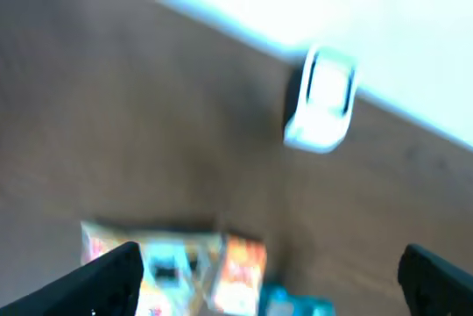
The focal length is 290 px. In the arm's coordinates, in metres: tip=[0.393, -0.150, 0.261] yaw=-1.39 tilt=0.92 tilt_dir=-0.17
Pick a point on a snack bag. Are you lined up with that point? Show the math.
Snack bag: at (153, 262)
Going straight down, the gripper lands at: (175, 268)
Offset right in the image ≈ -0.021 m
Offset up in the image ≈ 0.005 m
Image right, in the arm's axes = (cos(yaw), sin(yaw)) = (cos(-1.39), sin(-1.39)) = (0.180, -0.984)
Image up, in the arm's axes = (-sin(yaw), cos(yaw)) = (0.984, 0.180)
Move = offset right × image right + offset up × image up = -0.021 × (0.180, -0.984) + 0.005 × (0.984, 0.180) = (0.001, 0.022) m
Goal = tip + move = (0.393, -0.150) + (0.001, 0.022) = (0.394, -0.128) m
Distance to move = √(0.001² + 0.022²) = 0.022 m
Lined up (within 0.02 m)? 0.022 ≥ 0.02, so no
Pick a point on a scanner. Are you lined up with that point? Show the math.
Scanner: at (322, 99)
Going straight down, the gripper lands at: (175, 268)
Offset right in the image ≈ 0.172 m
Offset up in the image ≈ 0.230 m
Image right, in the arm's axes = (cos(yaw), sin(yaw)) = (cos(-1.39), sin(-1.39)) = (0.180, -0.984)
Image up, in the arm's axes = (-sin(yaw), cos(yaw)) = (0.984, 0.180)
Move = offset right × image right + offset up × image up = 0.172 × (0.180, -0.984) + 0.230 × (0.984, 0.180) = (0.257, -0.128) m
Goal = tip + move = (0.393, -0.150) + (0.257, -0.128) = (0.650, -0.278) m
Distance to move = √(0.257² + (-0.128)²) = 0.287 m
Lined up (within 0.02 m)? 0.287 ≥ 0.02, so no
